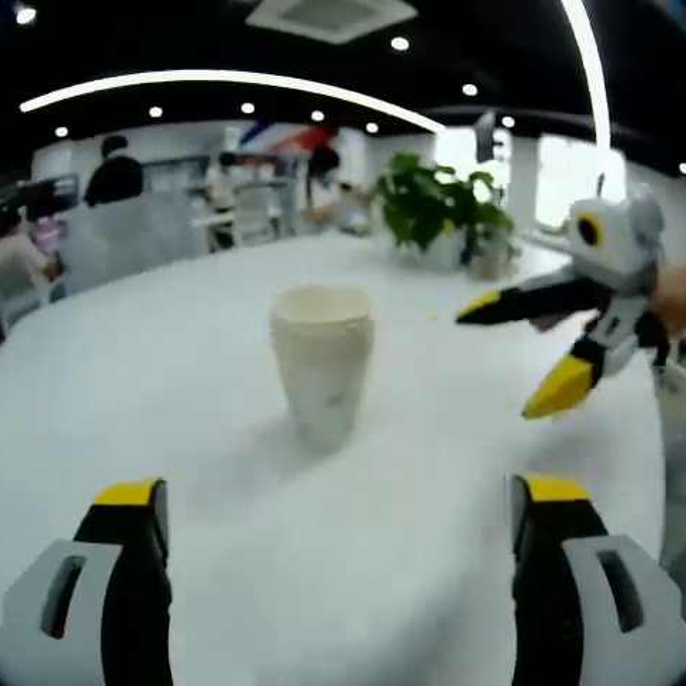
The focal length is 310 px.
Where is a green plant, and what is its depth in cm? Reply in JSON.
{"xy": [429, 200], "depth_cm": 60.4}
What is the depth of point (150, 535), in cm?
6.6
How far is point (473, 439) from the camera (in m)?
0.237
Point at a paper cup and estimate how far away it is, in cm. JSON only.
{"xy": [310, 346], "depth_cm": 18.2}
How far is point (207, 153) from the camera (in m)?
3.928
